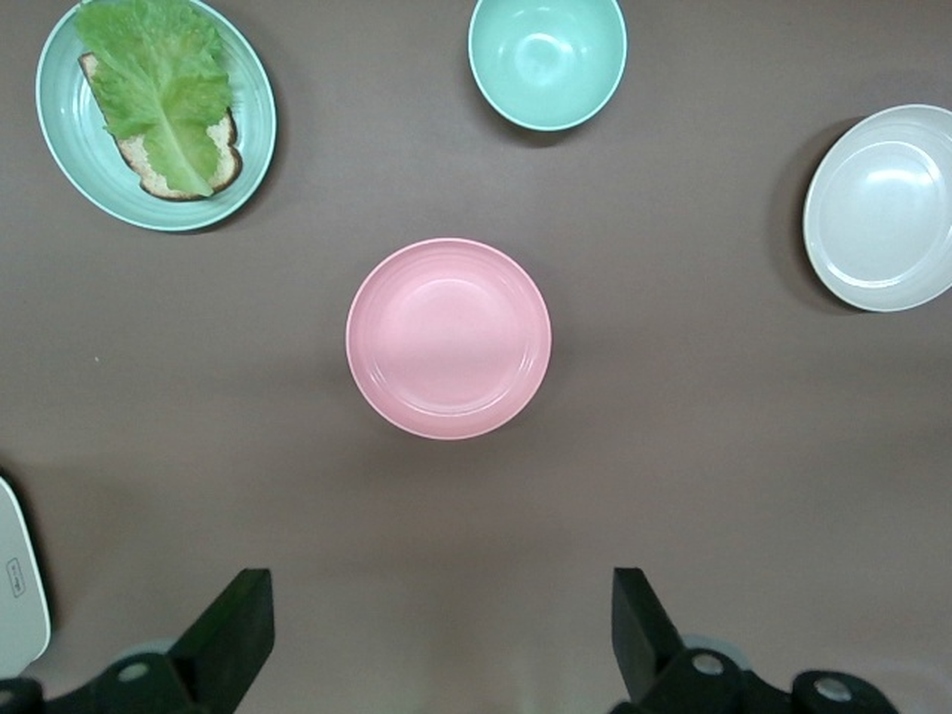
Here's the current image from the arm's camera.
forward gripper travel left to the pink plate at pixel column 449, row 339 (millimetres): 420
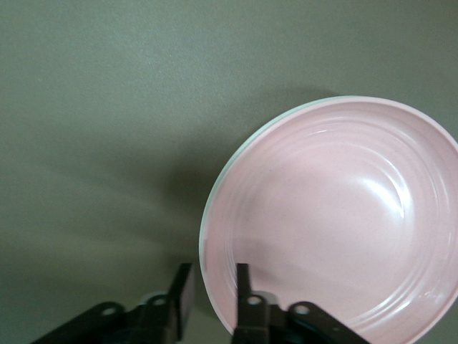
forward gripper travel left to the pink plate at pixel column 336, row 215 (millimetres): 45
